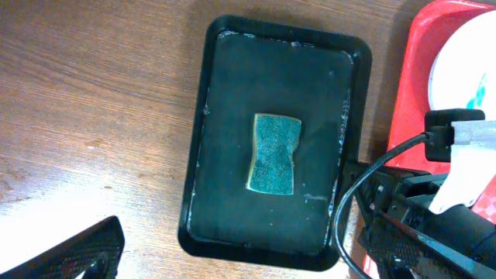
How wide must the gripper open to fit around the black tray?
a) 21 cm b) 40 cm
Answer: a
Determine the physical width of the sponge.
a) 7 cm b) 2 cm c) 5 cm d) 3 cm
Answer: c
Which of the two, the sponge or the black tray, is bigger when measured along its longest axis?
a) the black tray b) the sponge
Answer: a
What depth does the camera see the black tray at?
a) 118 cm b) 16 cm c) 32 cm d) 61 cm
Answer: c
